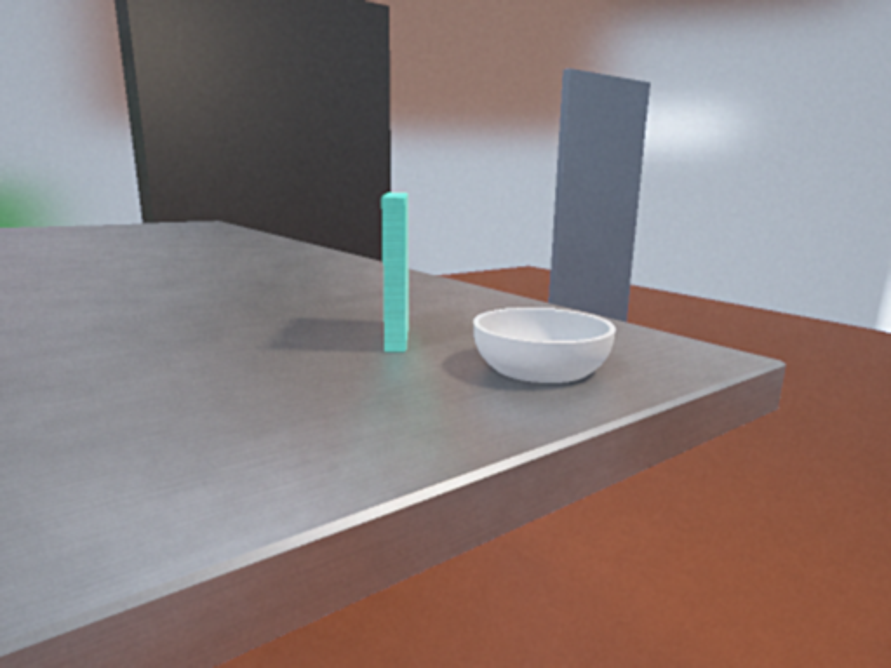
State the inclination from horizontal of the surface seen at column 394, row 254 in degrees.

90 deg

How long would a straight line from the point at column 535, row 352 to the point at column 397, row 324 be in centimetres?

9cm

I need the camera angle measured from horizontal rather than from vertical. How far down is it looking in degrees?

15 deg

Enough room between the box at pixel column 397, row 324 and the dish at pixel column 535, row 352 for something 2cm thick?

Yep

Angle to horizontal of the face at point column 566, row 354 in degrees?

83 deg

